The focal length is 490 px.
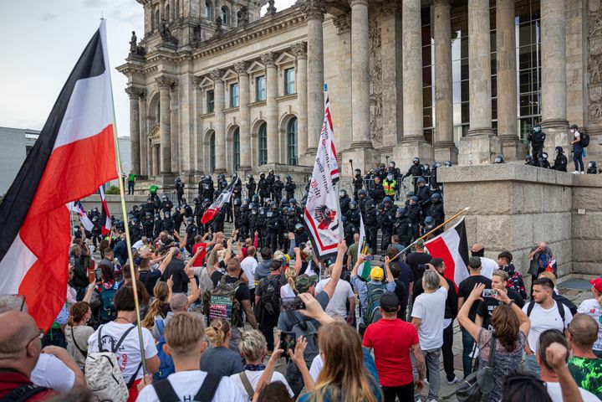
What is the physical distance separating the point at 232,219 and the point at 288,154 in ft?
47.1

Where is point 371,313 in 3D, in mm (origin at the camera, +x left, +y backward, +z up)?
(-794, -5500, -1264)

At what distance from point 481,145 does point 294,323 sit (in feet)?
54.0

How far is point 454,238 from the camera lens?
23.1ft

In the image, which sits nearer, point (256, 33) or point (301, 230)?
point (301, 230)

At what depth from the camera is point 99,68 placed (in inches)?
154

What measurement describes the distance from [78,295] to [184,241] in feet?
6.41

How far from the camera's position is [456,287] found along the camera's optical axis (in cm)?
634

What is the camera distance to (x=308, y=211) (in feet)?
21.8

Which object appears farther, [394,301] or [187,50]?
[187,50]

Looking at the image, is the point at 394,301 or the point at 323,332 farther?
the point at 394,301

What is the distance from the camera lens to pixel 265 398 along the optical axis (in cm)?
245

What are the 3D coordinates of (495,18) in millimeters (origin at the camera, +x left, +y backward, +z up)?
(-9100, -22906, 8513)

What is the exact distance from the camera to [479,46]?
19.2 metres

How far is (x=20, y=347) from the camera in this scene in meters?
2.37

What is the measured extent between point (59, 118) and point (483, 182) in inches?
324

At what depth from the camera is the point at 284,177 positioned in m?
25.5

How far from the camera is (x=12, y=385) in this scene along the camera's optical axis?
89.2 inches

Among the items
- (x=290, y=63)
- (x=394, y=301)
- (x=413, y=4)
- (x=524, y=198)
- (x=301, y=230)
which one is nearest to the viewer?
(x=394, y=301)

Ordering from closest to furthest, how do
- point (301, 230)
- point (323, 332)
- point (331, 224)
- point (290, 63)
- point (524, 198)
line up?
point (323, 332)
point (331, 224)
point (524, 198)
point (301, 230)
point (290, 63)

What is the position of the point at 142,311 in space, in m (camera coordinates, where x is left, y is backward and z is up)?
(1.63, -5.04, -1.13)

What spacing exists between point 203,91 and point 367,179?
2629cm

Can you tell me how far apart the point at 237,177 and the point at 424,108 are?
535 inches
